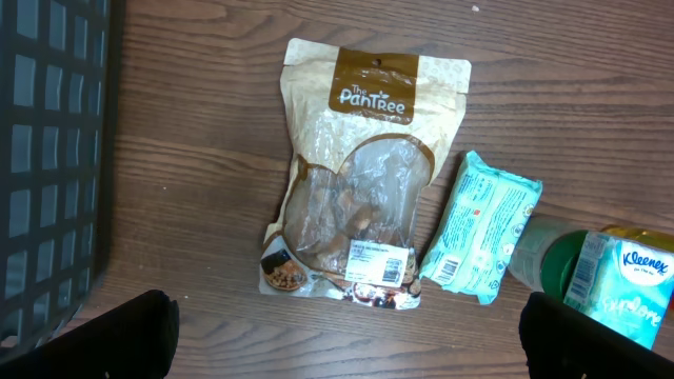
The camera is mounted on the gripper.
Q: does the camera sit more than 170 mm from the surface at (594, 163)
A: Yes
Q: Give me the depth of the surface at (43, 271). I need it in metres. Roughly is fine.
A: Its depth is about 0.21 m.
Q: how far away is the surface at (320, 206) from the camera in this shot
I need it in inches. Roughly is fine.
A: 11 in.
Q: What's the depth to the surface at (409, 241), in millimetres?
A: It's roughly 287 mm from the lens.
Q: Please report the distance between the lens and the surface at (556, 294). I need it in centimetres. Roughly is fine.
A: Roughly 25 cm.
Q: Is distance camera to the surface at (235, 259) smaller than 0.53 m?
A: Yes
